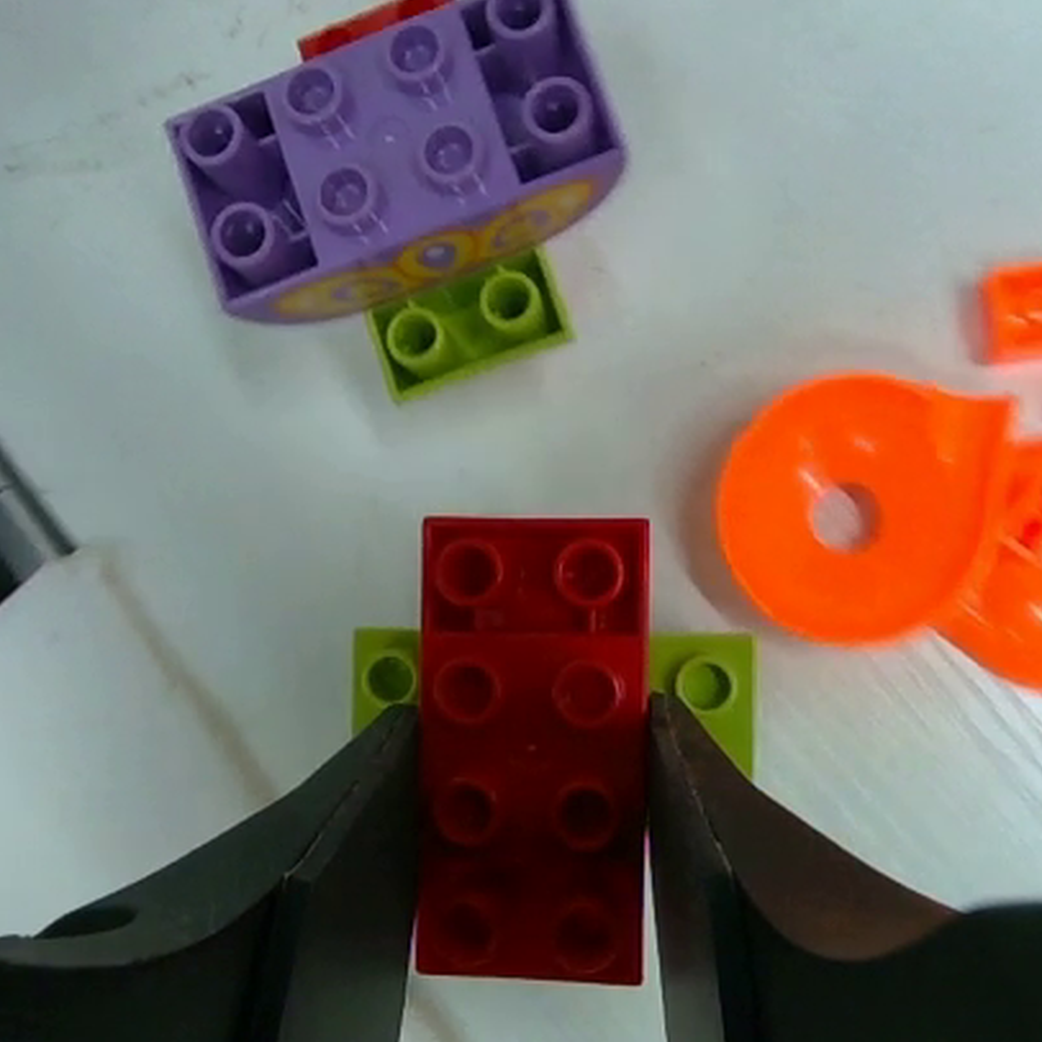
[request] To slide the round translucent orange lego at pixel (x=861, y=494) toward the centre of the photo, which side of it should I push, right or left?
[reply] right
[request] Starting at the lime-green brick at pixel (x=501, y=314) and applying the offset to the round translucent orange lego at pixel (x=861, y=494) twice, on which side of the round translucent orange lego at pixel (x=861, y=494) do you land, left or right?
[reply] right
